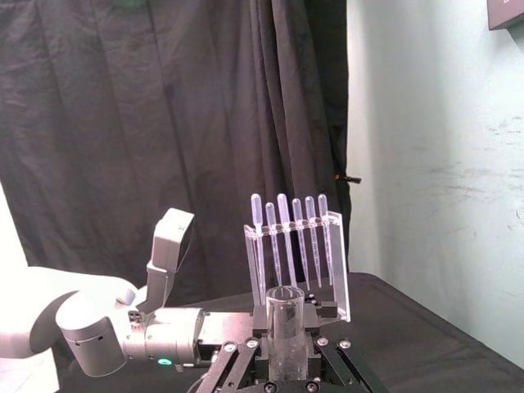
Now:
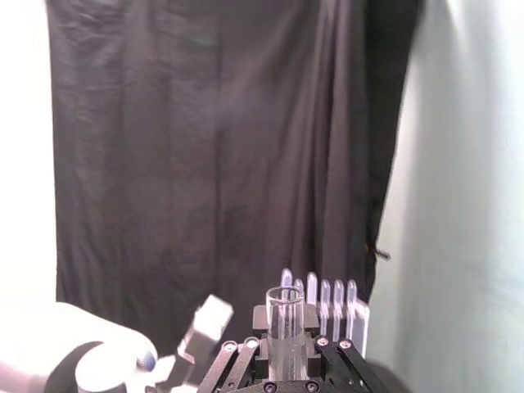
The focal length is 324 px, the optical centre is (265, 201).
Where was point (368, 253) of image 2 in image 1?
[339, 180]
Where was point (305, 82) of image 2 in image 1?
[245, 19]
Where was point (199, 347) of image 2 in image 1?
[166, 254]
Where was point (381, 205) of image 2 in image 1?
[343, 133]
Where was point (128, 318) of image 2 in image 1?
hidden
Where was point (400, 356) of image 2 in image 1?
[386, 272]
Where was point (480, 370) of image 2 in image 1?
[456, 261]
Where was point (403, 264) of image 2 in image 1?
[374, 187]
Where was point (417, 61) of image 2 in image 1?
out of view
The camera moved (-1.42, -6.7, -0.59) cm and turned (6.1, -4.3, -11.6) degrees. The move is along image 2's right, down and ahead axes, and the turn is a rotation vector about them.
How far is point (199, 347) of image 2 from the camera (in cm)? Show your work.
Match in image 1: (166, 254)
Lens distortion: small
Corrected for the turn = (166, 254) rotated by (-6.1, 4.3, 11.6) degrees = (178, 270)
Parallax in y = 270 − 347 = -77 px
Pixels from centre = 270 − 201 = 69 px
Depth = (focal length × move down − pixels from centre × move ahead) / parallax = (324 × (-6.7) − 69 × (-0.59)) / (-77) = (-2170.8 − (-40.71)) / (-77) = -2130.09 / (-77) = 27.7 cm
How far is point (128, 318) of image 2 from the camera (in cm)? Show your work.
Match in image 1: hidden, so can't triangulate
Depth ≈ 122.8 cm
